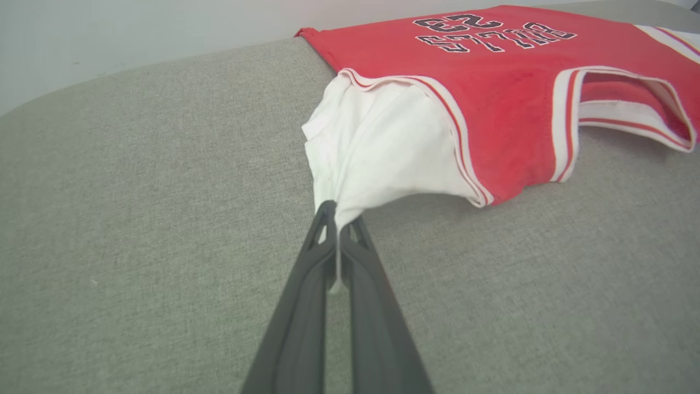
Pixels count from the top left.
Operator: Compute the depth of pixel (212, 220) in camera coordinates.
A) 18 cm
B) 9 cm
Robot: A) 18 cm
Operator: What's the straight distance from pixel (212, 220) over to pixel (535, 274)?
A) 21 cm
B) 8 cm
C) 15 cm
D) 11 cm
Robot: A) 21 cm
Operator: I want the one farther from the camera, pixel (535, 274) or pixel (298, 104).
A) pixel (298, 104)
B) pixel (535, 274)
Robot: A) pixel (298, 104)
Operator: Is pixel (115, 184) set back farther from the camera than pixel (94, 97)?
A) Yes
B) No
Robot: B) No
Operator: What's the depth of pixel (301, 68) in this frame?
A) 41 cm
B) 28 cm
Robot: B) 28 cm
